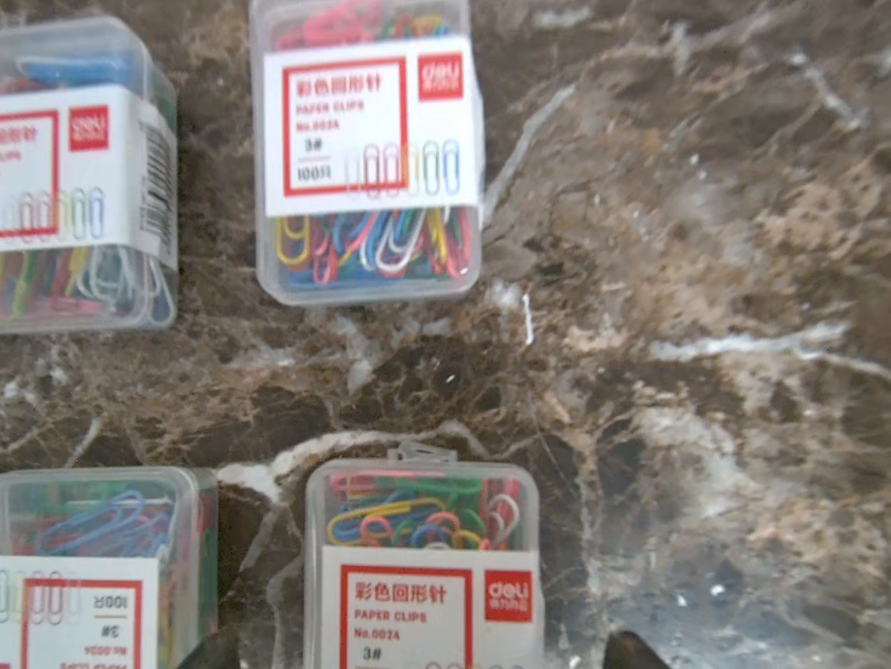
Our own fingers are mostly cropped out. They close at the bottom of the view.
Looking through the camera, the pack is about 105 mm away.
